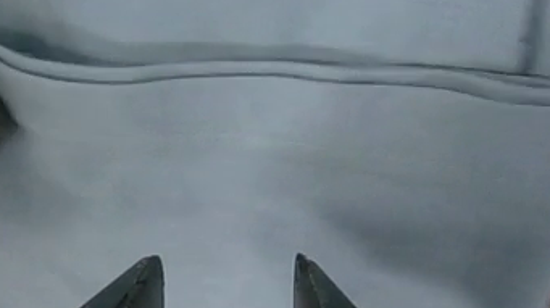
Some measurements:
end effector lateral offset to the grey-blue cloth at pixel column 270, row 34 - 0.01 m right.
axial distance tip to the grey-blue cloth at pixel column 270, row 34 - 0.06 m.
